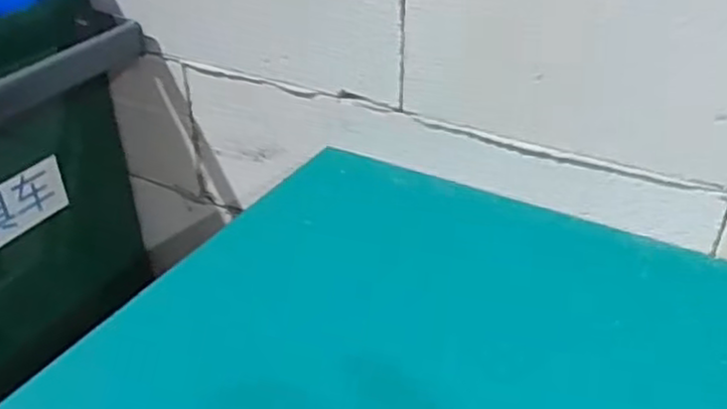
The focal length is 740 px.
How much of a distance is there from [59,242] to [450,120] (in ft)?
2.43

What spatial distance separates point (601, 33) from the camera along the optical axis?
60.4 cm

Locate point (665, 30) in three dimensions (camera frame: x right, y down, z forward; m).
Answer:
(0.228, -0.131, 0.584)

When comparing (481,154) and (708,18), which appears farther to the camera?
(481,154)

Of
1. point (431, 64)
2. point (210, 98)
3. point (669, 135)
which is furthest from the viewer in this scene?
point (210, 98)

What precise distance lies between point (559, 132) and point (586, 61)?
0.07m

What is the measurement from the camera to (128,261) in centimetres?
114.6

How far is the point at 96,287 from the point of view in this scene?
1149 mm

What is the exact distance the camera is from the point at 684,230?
25.92 inches

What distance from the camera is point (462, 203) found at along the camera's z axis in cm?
73.6

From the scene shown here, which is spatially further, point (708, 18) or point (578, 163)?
point (578, 163)

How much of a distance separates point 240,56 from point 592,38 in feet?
1.24

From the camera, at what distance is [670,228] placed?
0.67 meters

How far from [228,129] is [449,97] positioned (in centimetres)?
30.8

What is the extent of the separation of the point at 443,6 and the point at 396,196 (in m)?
0.19

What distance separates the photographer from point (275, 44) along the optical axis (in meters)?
0.79

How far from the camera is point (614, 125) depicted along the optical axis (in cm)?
64.1

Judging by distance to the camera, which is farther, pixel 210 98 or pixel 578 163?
pixel 210 98

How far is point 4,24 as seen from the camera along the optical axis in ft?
2.61

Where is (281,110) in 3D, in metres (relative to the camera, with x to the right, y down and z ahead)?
(-0.092, -0.103, 0.822)

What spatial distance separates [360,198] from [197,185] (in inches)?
12.29

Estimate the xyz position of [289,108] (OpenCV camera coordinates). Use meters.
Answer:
(-0.082, -0.104, 0.813)

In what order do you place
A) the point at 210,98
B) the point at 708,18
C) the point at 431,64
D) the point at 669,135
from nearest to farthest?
the point at 708,18, the point at 669,135, the point at 431,64, the point at 210,98
